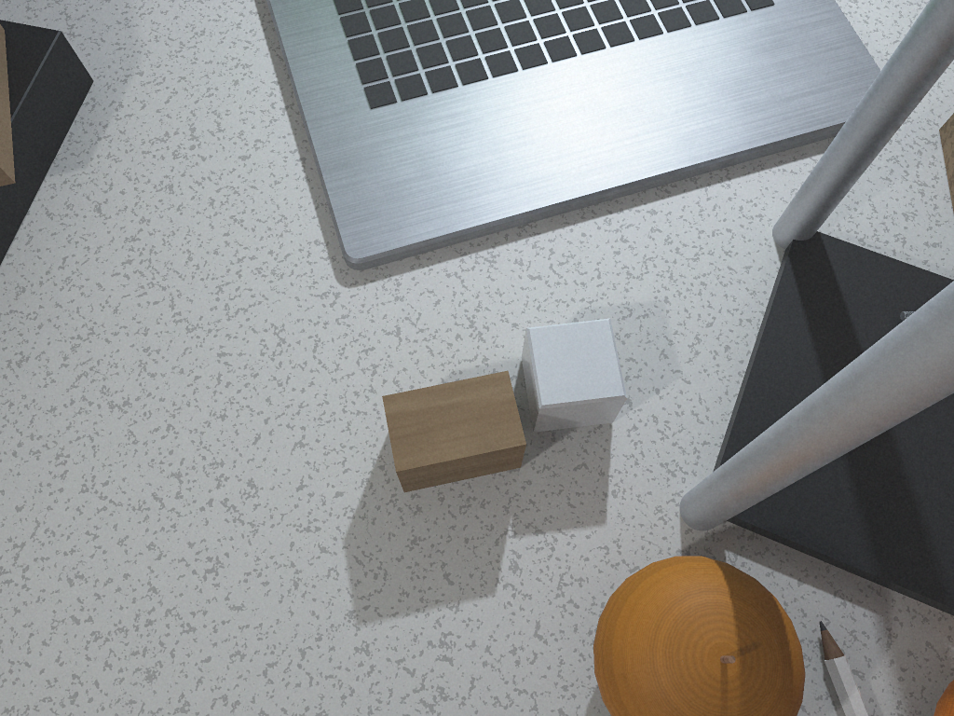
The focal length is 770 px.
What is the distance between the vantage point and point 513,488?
0.386 metres

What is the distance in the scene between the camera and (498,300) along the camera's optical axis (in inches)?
16.70

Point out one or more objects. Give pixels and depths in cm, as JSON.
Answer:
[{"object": "cube", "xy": [572, 375], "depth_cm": 36.4}]

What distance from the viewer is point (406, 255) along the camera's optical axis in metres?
0.429

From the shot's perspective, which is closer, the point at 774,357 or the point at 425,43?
the point at 774,357

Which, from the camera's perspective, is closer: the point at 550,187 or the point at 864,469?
the point at 864,469

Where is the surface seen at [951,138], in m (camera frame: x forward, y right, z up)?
(0.453, 0.278, 0.128)

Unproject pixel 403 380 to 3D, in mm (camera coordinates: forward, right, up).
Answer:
(407, -38, -12)

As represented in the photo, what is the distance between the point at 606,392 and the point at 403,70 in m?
0.240

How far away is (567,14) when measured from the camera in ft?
1.583

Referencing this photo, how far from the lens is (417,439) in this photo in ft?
1.144

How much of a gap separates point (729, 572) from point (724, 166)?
0.248 metres

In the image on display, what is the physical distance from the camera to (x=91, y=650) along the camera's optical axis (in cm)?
35.7

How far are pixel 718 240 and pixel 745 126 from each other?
0.073m

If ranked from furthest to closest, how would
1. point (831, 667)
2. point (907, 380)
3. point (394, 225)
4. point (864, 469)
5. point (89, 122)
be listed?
point (89, 122) → point (394, 225) → point (864, 469) → point (831, 667) → point (907, 380)

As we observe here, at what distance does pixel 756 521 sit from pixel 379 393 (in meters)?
0.197

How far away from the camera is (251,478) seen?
387 millimetres

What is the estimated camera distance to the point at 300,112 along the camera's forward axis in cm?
45.7
